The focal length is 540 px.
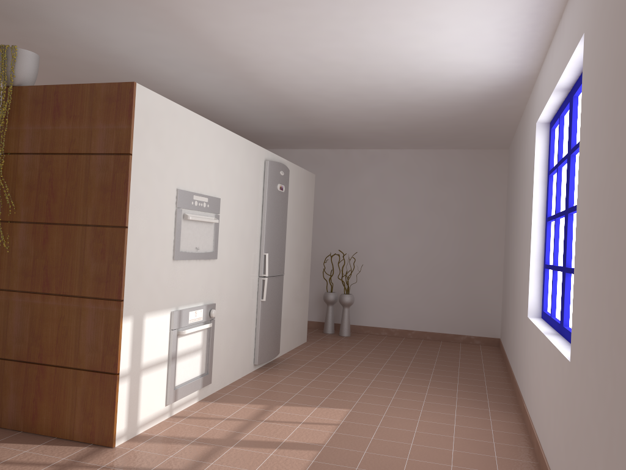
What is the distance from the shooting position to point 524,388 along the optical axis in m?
3.96

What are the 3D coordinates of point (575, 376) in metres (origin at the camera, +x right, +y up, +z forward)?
(1.07, -0.58, 2.21)

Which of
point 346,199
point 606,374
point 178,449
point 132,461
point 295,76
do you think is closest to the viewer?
point 606,374

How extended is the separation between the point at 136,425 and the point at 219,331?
1.12m

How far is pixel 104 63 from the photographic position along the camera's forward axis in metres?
4.27

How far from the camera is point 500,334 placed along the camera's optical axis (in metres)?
6.86

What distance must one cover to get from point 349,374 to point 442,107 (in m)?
2.61

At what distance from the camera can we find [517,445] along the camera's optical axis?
3301 millimetres

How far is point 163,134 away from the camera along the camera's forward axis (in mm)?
3277

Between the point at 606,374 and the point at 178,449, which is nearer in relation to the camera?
the point at 606,374

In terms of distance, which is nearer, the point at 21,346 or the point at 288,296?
the point at 21,346

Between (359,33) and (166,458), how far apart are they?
2717mm

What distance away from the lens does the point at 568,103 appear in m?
3.27

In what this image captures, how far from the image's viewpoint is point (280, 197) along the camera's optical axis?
516 centimetres

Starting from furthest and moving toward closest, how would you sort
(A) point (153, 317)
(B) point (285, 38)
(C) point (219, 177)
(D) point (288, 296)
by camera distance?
(D) point (288, 296) → (C) point (219, 177) → (B) point (285, 38) → (A) point (153, 317)

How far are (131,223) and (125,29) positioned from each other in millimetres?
1401

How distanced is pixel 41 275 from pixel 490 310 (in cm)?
543

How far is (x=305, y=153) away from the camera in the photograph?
7.64 m

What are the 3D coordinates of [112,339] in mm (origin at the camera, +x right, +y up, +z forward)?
(-1096, -572, 2959)

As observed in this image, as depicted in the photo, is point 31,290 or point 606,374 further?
point 31,290

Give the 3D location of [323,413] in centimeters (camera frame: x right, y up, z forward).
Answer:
(7, -123, 374)

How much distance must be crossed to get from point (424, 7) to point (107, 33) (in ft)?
6.85

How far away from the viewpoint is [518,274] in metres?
4.83
